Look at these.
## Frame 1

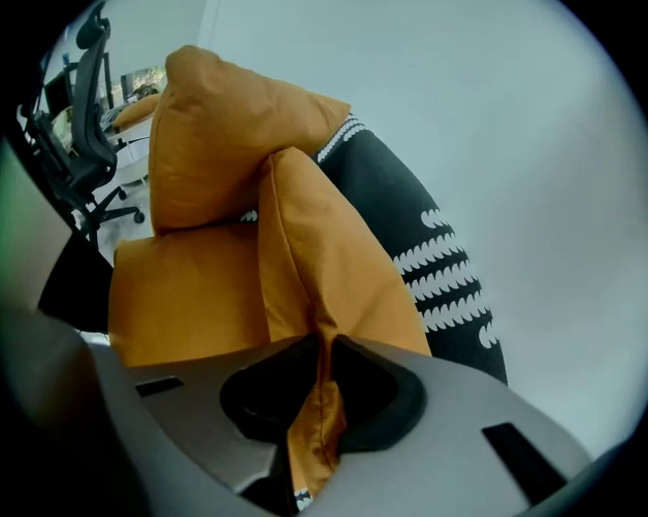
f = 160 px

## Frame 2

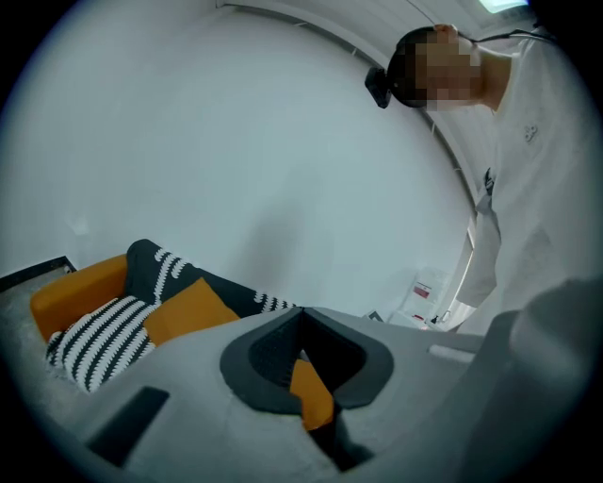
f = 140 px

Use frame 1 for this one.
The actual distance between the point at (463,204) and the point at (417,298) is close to 0.236 metres.
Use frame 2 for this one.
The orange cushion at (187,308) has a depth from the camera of 0.478 metres.
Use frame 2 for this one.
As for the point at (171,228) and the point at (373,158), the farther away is the point at (373,158).
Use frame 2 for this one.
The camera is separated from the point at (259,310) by 0.732 metres.
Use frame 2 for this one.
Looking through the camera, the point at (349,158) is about 0.818 metres away.
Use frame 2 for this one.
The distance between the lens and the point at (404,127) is 0.901 metres.
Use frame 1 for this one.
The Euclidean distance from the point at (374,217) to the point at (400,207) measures 0.074 metres.
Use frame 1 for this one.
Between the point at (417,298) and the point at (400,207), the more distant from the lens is the point at (400,207).
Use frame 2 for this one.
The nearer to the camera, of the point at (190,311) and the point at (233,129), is the point at (190,311).
